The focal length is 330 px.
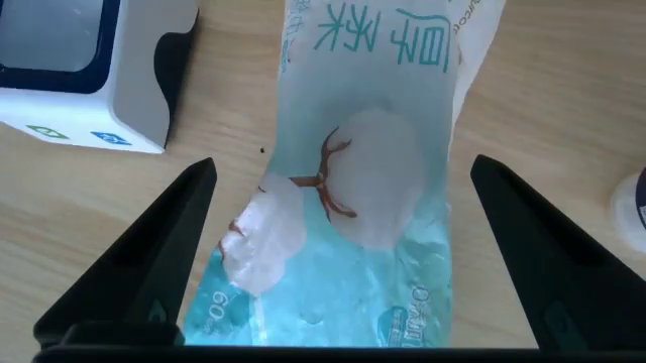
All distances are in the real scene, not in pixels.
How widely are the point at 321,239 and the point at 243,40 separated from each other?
0.169 meters

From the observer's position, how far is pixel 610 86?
0.189 metres

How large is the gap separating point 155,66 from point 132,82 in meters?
0.023

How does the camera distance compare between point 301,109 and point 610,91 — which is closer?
point 301,109

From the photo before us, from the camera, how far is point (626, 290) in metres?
0.070

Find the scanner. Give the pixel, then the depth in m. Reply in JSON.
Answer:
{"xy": [81, 71], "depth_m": 0.169}

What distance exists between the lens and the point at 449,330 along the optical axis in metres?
0.125

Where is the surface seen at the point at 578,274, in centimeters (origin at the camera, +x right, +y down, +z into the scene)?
(5.7, 2.1, 7.4)

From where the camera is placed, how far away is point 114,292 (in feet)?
0.226

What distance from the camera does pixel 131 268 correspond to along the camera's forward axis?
75mm

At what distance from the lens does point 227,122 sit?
218mm

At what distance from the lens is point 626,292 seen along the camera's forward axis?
7.0 cm

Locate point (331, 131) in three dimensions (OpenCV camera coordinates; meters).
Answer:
(0.003, -0.019, 0.121)

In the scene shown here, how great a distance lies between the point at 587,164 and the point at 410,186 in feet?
0.438

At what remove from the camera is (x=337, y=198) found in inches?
4.69

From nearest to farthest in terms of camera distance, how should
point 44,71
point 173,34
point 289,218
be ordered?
point 289,218 → point 44,71 → point 173,34

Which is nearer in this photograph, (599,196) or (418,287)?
(418,287)

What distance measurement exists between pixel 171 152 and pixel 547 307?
0.216 metres

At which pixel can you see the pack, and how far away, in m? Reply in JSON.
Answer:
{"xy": [353, 232], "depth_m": 0.119}
